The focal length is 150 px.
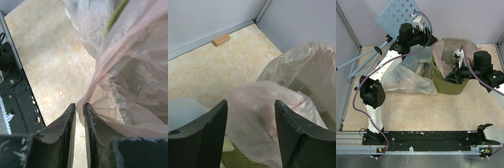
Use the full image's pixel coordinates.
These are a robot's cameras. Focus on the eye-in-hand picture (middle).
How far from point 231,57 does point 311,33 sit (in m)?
0.363

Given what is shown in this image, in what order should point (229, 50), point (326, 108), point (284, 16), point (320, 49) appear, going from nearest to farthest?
point (320, 49), point (326, 108), point (229, 50), point (284, 16)

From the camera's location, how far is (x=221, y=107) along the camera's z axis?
0.121 m

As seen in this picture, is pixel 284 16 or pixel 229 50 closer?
pixel 229 50

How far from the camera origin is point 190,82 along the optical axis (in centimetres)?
45.4

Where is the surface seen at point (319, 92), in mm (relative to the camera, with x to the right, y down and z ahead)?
(143, 18, 321)

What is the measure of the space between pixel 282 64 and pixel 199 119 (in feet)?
0.474

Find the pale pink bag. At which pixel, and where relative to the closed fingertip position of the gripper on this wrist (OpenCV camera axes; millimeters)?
(255,122), offset (4, 21, 7)

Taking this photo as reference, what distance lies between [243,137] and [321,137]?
0.112 m

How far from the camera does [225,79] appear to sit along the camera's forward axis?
0.512 m

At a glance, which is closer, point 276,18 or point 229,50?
point 229,50

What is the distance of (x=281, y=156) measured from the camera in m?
0.116

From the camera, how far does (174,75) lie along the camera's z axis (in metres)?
0.441

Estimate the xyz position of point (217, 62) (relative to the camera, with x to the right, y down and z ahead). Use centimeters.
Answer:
(-12.1, -7.4, 52.7)

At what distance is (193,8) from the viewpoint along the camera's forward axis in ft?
1.381

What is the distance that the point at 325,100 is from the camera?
323mm

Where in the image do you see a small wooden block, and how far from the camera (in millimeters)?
(221, 39), 564 millimeters

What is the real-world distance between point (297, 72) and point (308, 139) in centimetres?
26.2

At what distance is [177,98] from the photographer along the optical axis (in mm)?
416
